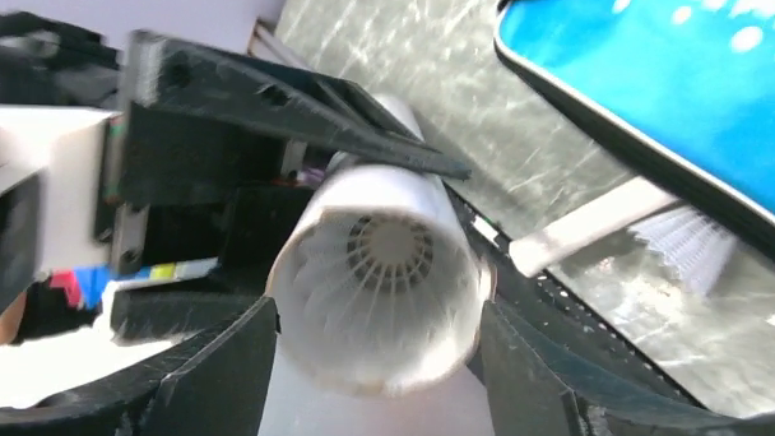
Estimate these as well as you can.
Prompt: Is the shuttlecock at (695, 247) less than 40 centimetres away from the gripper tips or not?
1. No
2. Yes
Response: 2.

